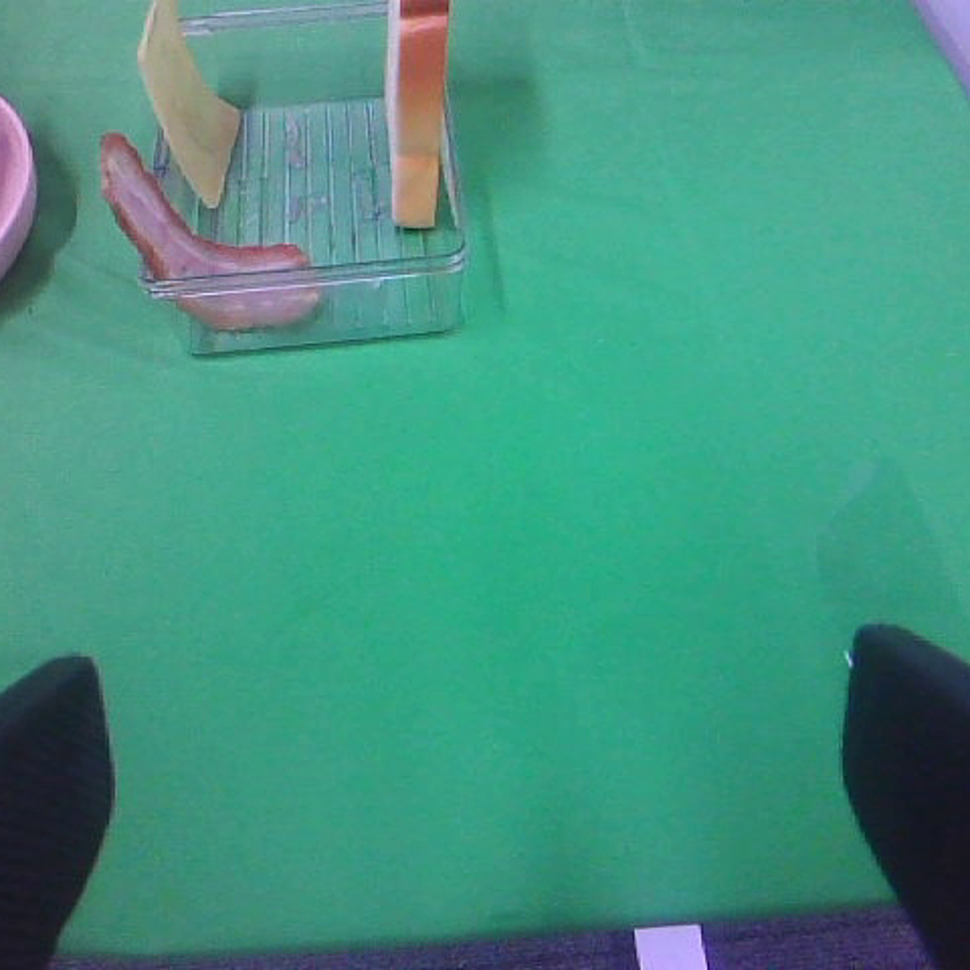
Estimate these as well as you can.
> With x growing to the right, is centre_x minus the bacon strip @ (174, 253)'s x greater than zero?
A) no
B) yes
B
> To put the bacon strip at the image centre by turning the camera, should the camera turn left or right?
A) left
B) right
A
